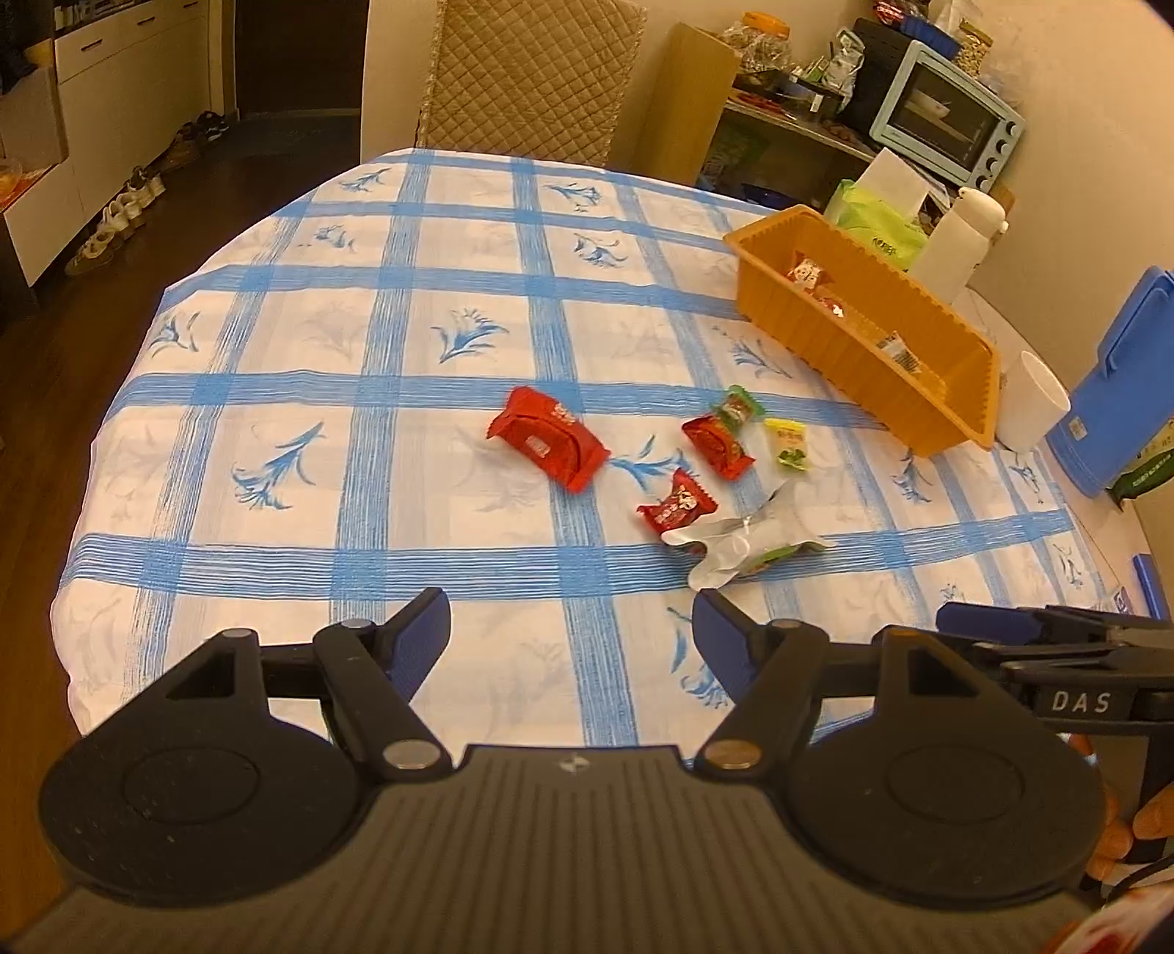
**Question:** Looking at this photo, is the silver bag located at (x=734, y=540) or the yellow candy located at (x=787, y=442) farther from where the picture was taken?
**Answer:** Farther: the yellow candy

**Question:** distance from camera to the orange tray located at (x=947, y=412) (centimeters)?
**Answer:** Looks like 33.5 cm.

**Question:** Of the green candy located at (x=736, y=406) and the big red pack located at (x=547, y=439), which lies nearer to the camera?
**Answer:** The big red pack is closer.

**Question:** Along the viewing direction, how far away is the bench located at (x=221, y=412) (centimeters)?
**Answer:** 28.2 cm, roughly.

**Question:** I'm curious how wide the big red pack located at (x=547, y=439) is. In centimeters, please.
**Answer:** I'd say 3.4 cm.

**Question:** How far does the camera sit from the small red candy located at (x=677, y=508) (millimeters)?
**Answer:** 289 mm.

